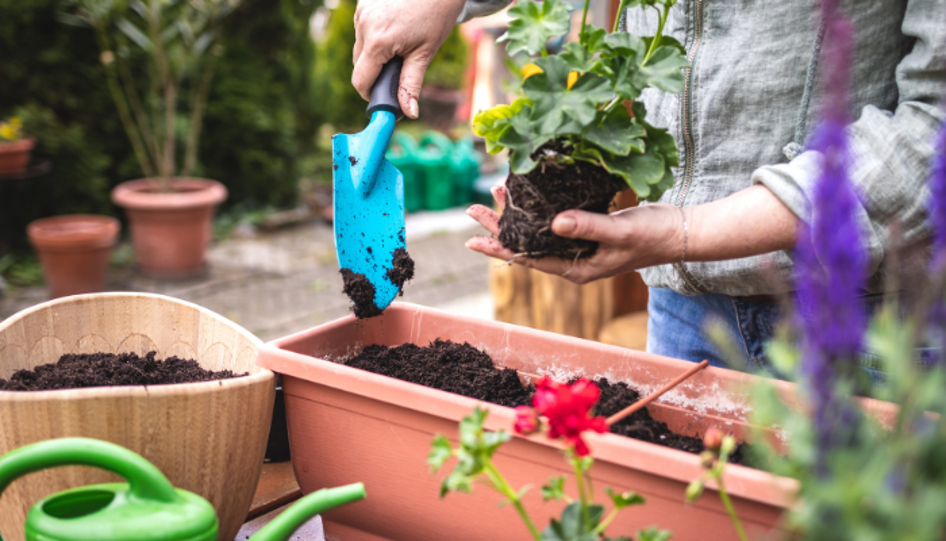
Query: Does the blue garden trowel @ <370, 203> fit in 4 in of space side to side? Yes or no?
Result: yes
Query: Need depth of the blue garden trowel @ <370, 203> from the camera. No need to be exact. Tell me briefly.
Result: Estimated at 39 in.
